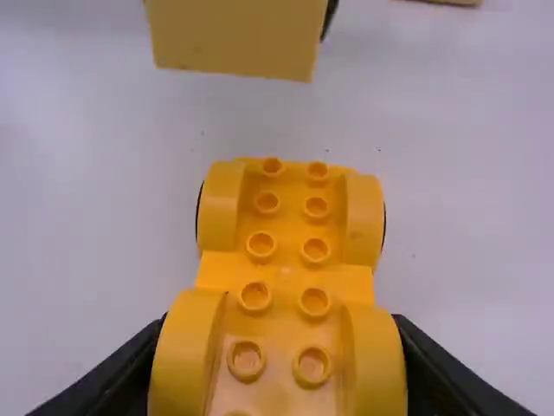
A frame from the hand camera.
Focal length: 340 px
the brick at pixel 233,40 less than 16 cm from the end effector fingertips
yes
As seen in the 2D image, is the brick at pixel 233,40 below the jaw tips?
no
